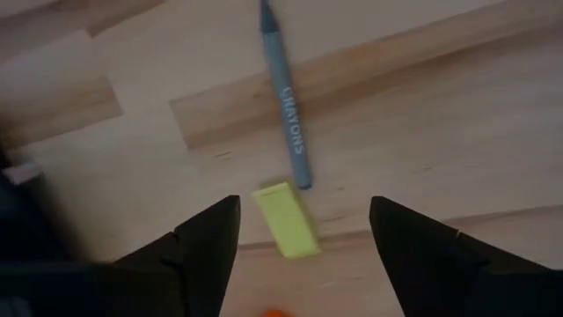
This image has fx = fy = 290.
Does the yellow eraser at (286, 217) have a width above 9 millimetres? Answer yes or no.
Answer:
Yes
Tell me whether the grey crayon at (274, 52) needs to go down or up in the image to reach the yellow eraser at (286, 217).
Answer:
down
